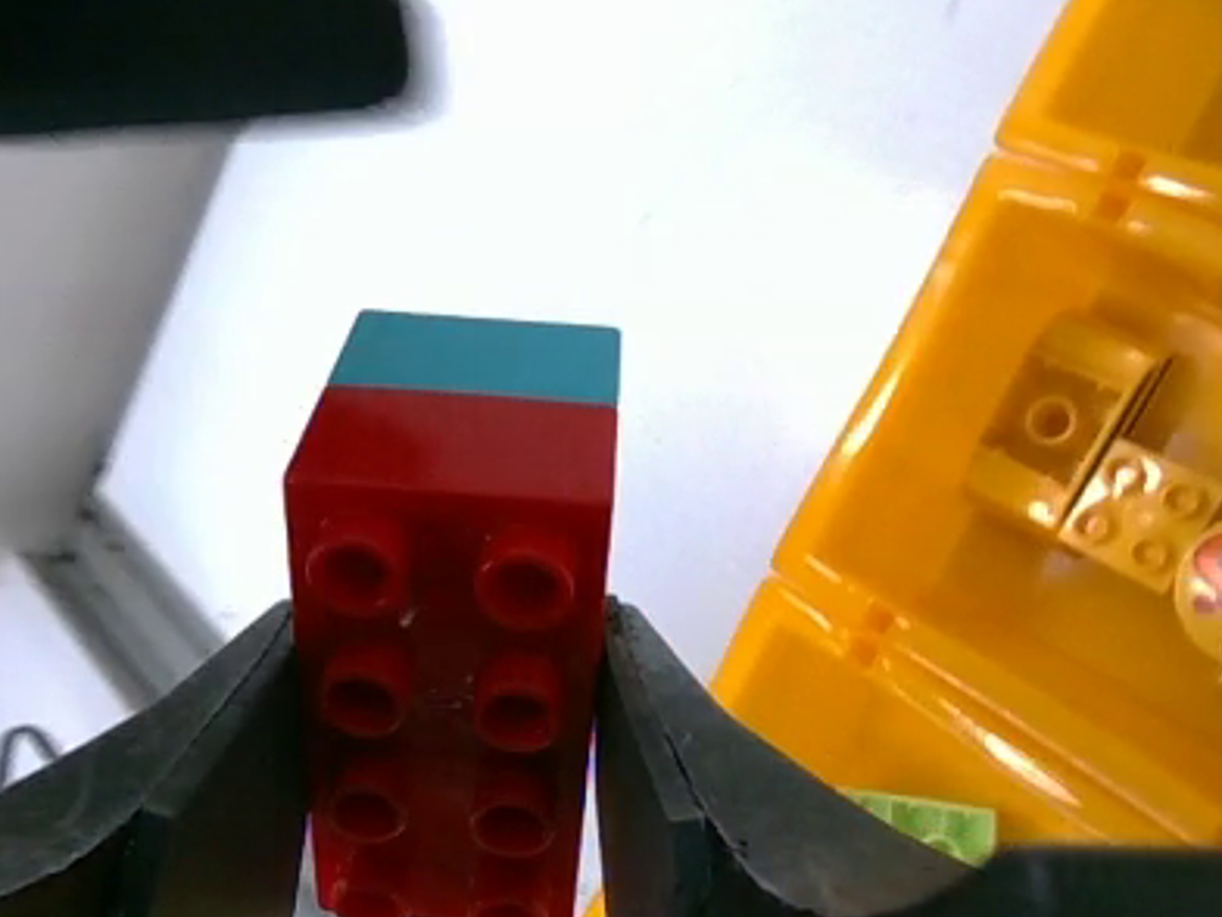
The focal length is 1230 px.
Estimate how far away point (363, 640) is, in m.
0.123
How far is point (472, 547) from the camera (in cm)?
11.7
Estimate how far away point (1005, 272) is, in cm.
31.0
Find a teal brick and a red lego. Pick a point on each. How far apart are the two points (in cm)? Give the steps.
Teal brick: at (400, 350), depth: about 13.7 cm
Red lego: at (450, 516), depth: about 11.5 cm
Difference in the image plane: about 1.9 cm
Depth difference = 13.7 - 11.5 = 2.2 cm
Straight-line distance = sqrt(difference in the image plane^2 + depth difference^2) = sqrt(1.9^2 + 2.2^2) = 2.9 cm
